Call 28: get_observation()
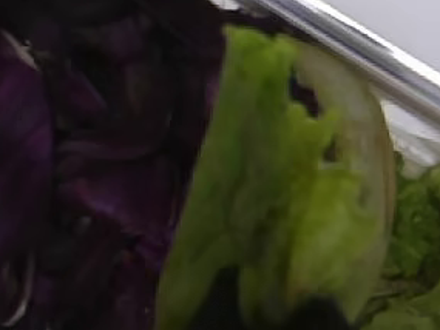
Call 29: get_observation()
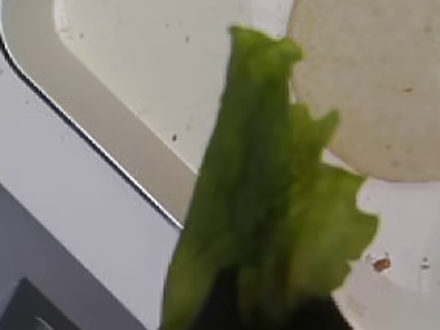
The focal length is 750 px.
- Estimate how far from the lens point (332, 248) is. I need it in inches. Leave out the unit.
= 4.1
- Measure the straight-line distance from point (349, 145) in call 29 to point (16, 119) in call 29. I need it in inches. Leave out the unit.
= 5.6
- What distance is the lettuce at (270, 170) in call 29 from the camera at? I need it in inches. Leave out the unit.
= 4.1
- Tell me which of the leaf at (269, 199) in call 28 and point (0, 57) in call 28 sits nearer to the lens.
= leaf at (269, 199) in call 28
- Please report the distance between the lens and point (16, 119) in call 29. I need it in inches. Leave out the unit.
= 12.7
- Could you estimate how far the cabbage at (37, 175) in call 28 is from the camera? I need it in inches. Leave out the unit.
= 8.3
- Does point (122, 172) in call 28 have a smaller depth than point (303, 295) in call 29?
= No.
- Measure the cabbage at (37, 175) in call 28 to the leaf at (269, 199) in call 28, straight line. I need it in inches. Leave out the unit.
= 4.7
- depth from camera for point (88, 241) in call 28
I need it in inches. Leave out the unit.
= 8.6
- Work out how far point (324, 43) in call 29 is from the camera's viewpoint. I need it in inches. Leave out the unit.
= 10.2
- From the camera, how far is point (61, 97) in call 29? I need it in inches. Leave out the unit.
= 11.3
